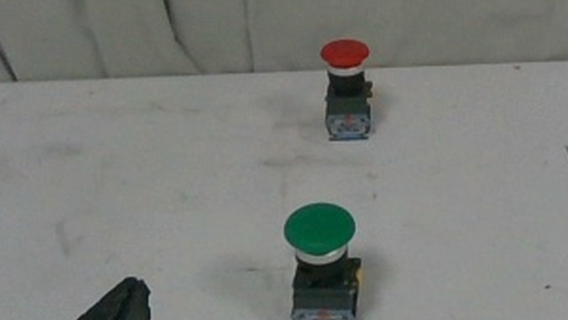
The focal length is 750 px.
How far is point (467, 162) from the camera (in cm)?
57.7
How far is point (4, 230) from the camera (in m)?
0.525
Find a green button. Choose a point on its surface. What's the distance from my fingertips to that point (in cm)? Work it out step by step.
Where the fingertips would meet: at (425, 281), depth ≈ 10.0 cm
Green button: at (316, 226), depth ≈ 39.9 cm
Forward = object depth - fingertip depth = 39.9 - 10.0 = 29.9 cm
Right of the fingertips ≈ -3.4 cm
Down from the fingertips ≈ 3.8 cm
Distance = √(forward² + right² + down²) = √(29.9² + (-3.4)² + 3.8²) = 30.3 cm
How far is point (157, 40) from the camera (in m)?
0.675
